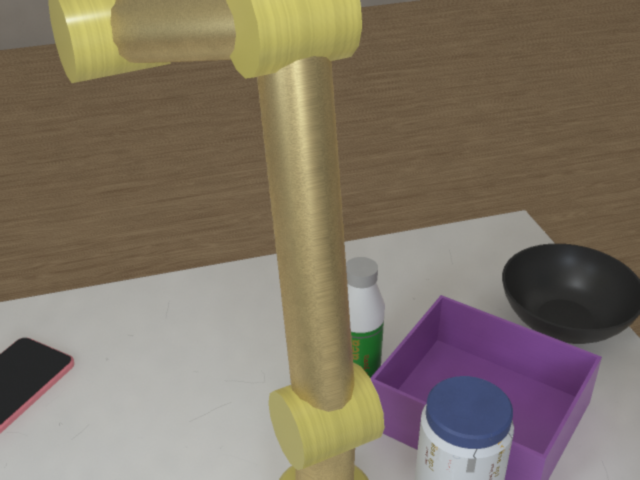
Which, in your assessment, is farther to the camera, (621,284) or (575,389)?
(621,284)

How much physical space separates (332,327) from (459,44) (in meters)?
3.272

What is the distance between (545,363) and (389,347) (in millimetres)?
160

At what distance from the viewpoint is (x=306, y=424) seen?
2.089 ft

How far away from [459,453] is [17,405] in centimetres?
43.0

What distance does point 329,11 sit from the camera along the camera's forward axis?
51.9cm

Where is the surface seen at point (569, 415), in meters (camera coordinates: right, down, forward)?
(0.216, 0.152, 0.764)

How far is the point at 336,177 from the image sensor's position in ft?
1.900

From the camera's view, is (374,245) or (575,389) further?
(374,245)

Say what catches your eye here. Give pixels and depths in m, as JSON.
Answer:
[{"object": "bin", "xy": [497, 359], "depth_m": 0.894}, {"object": "bowl", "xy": [571, 292], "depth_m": 0.988}]

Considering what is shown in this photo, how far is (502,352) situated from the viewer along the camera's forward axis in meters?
0.886

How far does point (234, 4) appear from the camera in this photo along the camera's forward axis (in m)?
0.525

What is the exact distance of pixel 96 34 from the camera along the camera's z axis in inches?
22.61

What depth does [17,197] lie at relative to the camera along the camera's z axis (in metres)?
2.722

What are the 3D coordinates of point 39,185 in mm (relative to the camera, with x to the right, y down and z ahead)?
(-886, -172, 2780)

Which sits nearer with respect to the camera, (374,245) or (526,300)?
(526,300)

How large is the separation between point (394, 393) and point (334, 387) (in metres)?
0.163

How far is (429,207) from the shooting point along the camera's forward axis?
2696mm
